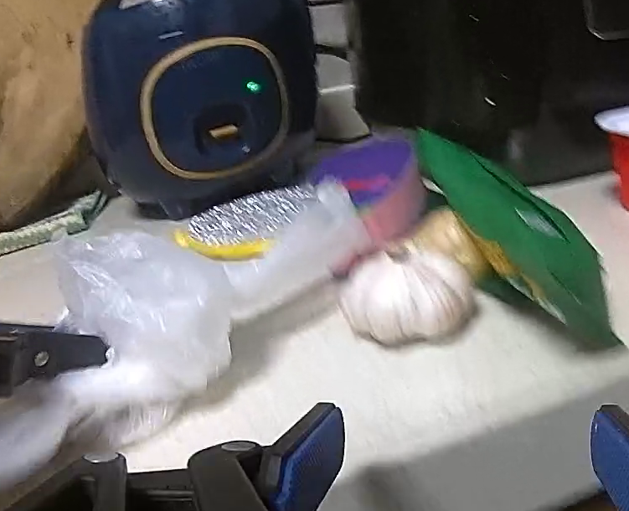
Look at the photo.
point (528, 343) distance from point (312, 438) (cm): 15.1
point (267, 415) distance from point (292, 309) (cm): 9.2
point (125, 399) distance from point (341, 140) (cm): 51.4
